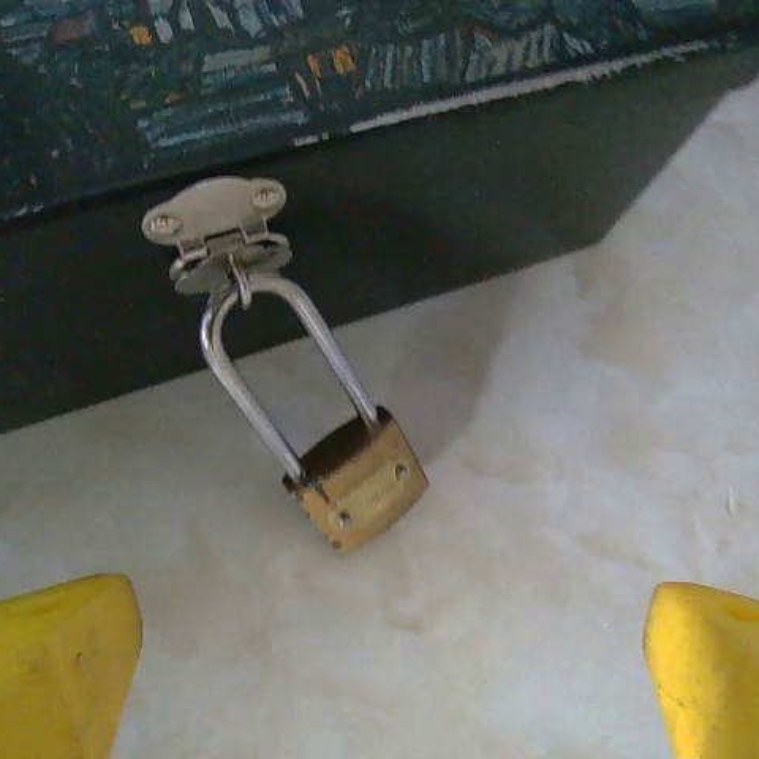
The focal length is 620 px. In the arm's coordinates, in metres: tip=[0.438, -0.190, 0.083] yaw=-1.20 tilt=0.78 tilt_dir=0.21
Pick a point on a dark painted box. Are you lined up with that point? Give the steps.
Dark painted box: at (453, 143)
Going straight down, the gripper lands at: (348, 600)
Error right in the image: about 0.008 m
Error up in the image: about 0.076 m
Image right, in the arm's axes = (cos(yaw), sin(yaw)) = (cos(-1.20), sin(-1.20)) = (0.362, -0.932)
Image up, in the arm's axes = (-sin(yaw), cos(yaw)) = (0.932, 0.362)
Move = error right * image right + error up * image up = 0.008 * (0.362, -0.932) + 0.076 * (0.932, 0.362) = (0.074, 0.020) m
Goal = tip + move = (0.438, -0.190) + (0.074, 0.020) = (0.512, -0.170) m
Length of the move = sqrt(0.074^2 + 0.020^2) = 0.077 m
Lined up (within 0.02 m)? 0.077 >= 0.02, so no
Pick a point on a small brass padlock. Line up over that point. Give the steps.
Small brass padlock: at (361, 478)
Going straight down, the gripper lands at: (348, 600)
Error right in the image: about 0.000 m
Error up in the image: about 0.028 m
Image right, in the arm's axes = (cos(yaw), sin(yaw)) = (cos(-1.20), sin(-1.20)) = (0.362, -0.932)
Image up, in the arm's axes = (-sin(yaw), cos(yaw)) = (0.932, 0.362)
Move = error right * image right + error up * image up = 0.000 * (0.362, -0.932) + 0.028 * (0.932, 0.362) = (0.026, 0.010) m
Goal = tip + move = (0.438, -0.190) + (0.026, 0.010) = (0.464, -0.180) m
Length of the move = sqrt(0.026^2 + 0.010^2) = 0.028 m
Already lined up (within 0.02 m)? 0.028 >= 0.02, so no
